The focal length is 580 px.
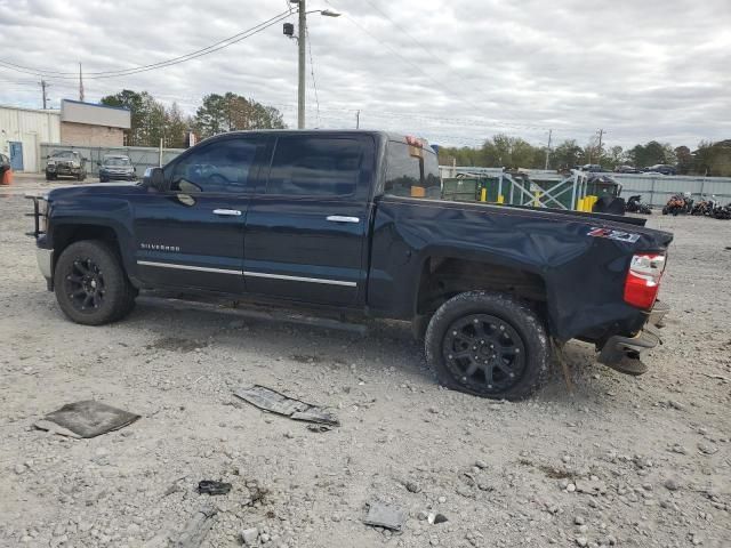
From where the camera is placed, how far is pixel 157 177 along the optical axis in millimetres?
5145

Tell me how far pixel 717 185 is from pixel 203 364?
39262mm

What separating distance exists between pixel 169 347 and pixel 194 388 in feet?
3.26

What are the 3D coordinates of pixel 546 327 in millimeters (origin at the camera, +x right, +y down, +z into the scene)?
(1317, 386, 4223)

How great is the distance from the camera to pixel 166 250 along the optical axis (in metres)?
5.14

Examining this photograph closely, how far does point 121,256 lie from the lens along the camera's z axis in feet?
17.6

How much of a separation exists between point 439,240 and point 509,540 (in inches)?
83.9

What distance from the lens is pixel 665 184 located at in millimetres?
36750

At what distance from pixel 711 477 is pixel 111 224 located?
498 cm

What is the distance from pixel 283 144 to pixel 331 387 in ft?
6.63

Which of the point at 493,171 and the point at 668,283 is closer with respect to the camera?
the point at 668,283

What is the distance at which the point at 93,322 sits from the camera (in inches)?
215

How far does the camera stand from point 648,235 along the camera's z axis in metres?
3.77

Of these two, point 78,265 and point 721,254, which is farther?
point 721,254

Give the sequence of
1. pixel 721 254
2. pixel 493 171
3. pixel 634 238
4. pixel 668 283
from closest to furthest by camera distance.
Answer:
1. pixel 634 238
2. pixel 668 283
3. pixel 721 254
4. pixel 493 171

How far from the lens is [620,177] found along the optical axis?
36594 millimetres

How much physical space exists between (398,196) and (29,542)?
3.21 m

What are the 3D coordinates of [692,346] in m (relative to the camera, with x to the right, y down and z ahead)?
(3.15, 0.70, 5.59)

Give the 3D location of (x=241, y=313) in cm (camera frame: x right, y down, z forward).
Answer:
(-106, 34, 495)

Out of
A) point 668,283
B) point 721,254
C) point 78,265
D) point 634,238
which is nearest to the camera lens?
point 634,238

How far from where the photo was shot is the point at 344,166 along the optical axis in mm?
4594

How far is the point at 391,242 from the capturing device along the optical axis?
14.3 ft

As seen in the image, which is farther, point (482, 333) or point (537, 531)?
point (482, 333)
